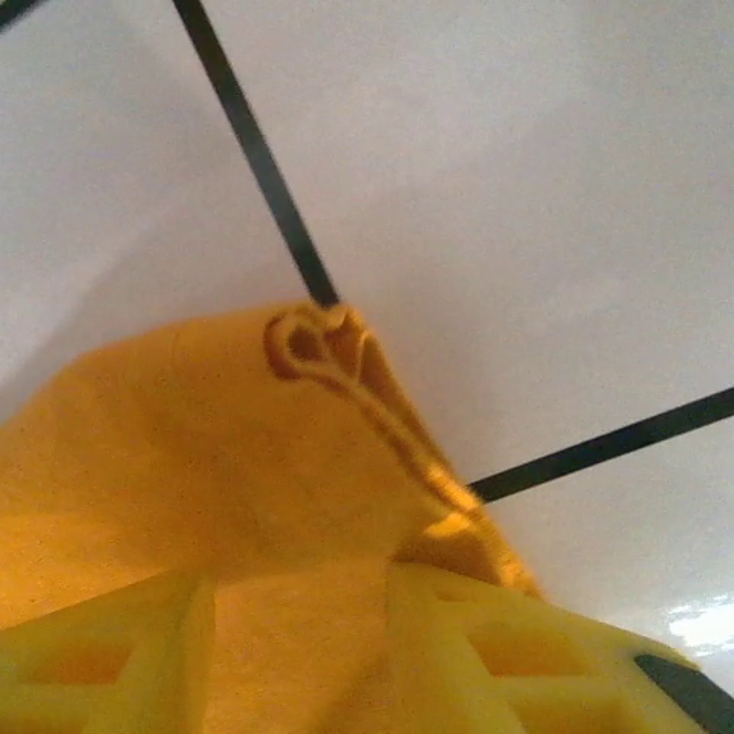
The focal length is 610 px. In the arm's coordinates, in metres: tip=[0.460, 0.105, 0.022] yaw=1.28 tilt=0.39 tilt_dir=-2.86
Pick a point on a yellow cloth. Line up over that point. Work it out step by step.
Yellow cloth: pixel (251, 447)
Spot straight below the gripper: (310, 573)
Error right in the image ≈ -0.008 m
Error up in the image ≈ 0.023 m
Image right, in the arm's axes = (cos(yaw), sin(yaw)) = (cos(1.28), sin(1.28)) = (0.287, 0.958)
Image up, in the arm's axes = (-sin(yaw), cos(yaw)) = (-0.958, 0.287)
Move = error right * image right + error up * image up = -0.008 * (0.287, 0.958) + 0.023 * (-0.958, 0.287) = (-0.024, -0.001) m
Target = tip + move = (0.460, 0.105) + (-0.024, -0.001) = (0.436, 0.104) m
Length of the move = sqrt((-0.024)^2 + (-0.001)^2) = 0.024 m
Already lined up (within 0.02 m)? 0.024 >= 0.02, so no
